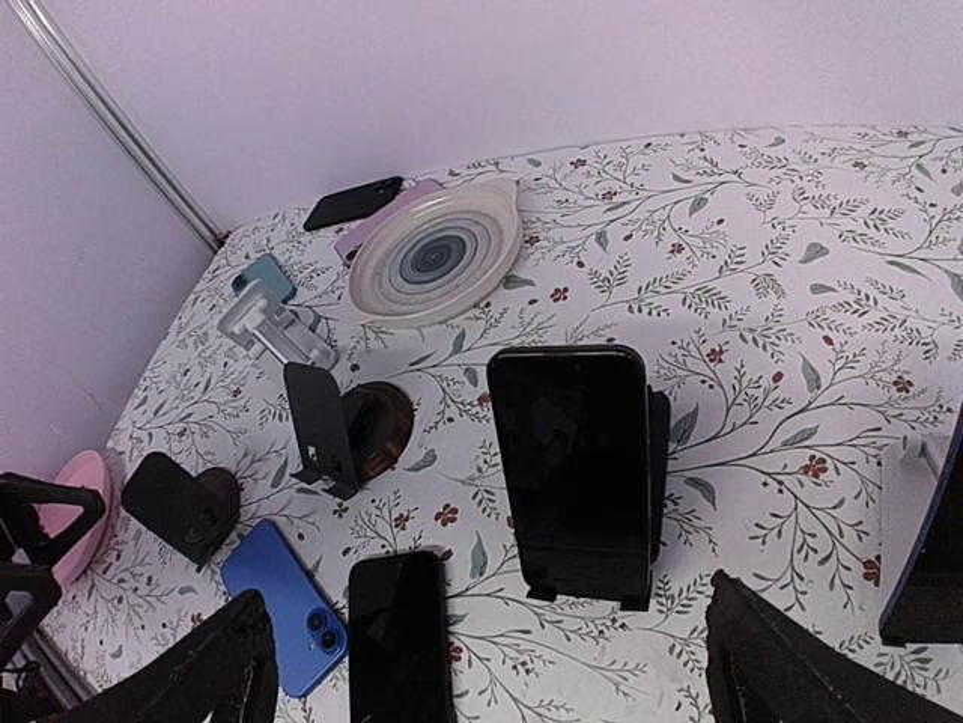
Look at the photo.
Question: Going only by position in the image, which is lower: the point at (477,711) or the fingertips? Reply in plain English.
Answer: In the image, the point at (477,711) appears lower than the fingertips.

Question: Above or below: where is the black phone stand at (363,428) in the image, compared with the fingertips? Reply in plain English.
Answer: The black phone stand at (363,428) appears above the fingertips in the image.

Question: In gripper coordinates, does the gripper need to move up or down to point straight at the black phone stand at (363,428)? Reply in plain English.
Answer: The gripper should go down.

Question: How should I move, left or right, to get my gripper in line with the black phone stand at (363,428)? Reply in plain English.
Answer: I'm going with left.

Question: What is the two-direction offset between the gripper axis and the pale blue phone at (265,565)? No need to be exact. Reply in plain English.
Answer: Shift 176 mm left and 219 mm down.

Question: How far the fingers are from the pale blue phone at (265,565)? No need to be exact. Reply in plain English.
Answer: The gap is 343 mm.

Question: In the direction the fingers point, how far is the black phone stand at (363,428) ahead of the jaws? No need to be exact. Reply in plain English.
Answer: 275 mm forward.

